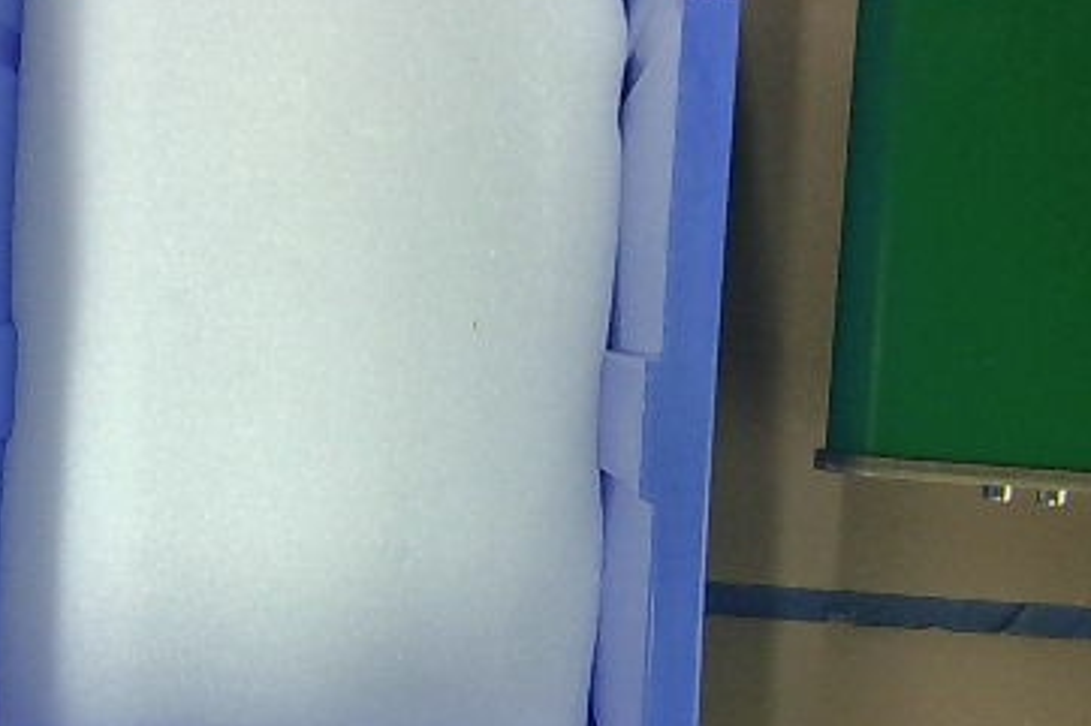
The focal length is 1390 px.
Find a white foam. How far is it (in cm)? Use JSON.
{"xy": [317, 197], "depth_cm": 38.5}
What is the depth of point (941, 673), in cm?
41.2
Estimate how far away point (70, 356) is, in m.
0.388
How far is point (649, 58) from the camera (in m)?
0.351
